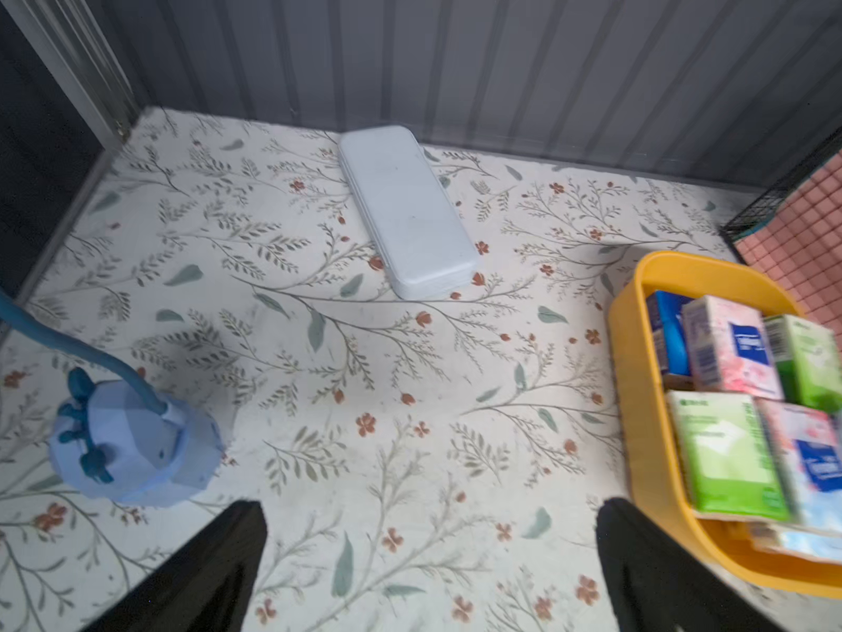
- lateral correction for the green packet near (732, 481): Right
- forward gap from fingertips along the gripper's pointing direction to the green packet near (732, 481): 9 centimeters
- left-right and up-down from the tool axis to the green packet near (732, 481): 19 centimeters to the right, 10 centimeters down
